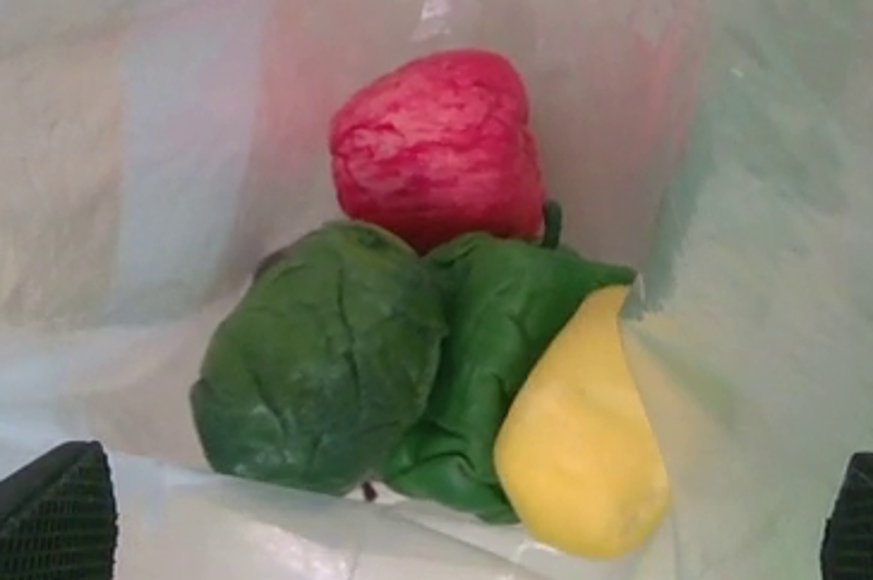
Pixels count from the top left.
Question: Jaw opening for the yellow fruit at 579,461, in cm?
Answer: My estimate is 3.8 centimeters.

